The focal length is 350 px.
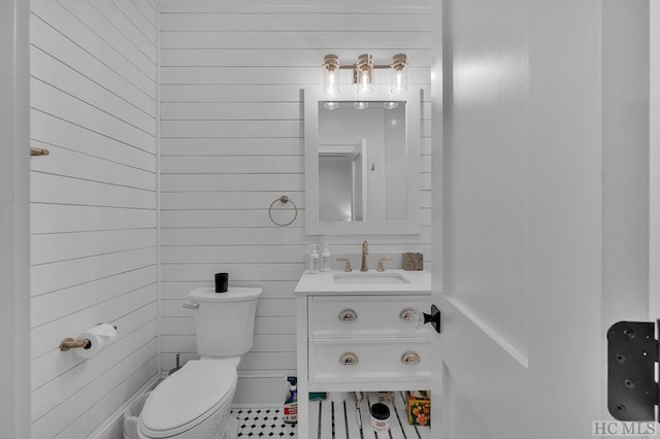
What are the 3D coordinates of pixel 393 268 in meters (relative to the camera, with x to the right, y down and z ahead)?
(0.39, 0.30, 2.10)

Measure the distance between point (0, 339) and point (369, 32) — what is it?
86.4 inches

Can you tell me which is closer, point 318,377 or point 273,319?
point 318,377

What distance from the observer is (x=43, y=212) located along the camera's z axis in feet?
4.09

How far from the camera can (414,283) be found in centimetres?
172

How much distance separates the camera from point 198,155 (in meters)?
2.09

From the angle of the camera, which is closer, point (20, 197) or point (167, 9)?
point (20, 197)

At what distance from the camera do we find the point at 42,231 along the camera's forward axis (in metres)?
1.24

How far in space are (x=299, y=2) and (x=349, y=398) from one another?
2.38 metres

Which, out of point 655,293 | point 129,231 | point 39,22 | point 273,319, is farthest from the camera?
point 273,319

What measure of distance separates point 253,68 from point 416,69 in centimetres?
99

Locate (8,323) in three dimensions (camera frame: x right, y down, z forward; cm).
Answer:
(-94, 30, 100)

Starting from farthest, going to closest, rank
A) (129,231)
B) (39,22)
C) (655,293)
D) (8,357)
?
1. (129,231)
2. (39,22)
3. (8,357)
4. (655,293)

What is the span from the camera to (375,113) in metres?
2.08

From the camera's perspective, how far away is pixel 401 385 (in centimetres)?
156

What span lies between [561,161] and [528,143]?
0.27 ft

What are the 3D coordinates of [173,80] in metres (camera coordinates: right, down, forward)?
(-0.94, -0.83, 2.07)

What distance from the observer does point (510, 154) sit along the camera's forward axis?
537 mm

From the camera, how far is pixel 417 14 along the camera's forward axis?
2.09 metres

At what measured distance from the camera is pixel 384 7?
2080mm

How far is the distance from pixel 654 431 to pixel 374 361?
135 cm

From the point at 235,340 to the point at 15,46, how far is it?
5.00 ft

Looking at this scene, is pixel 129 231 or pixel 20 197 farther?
pixel 129 231
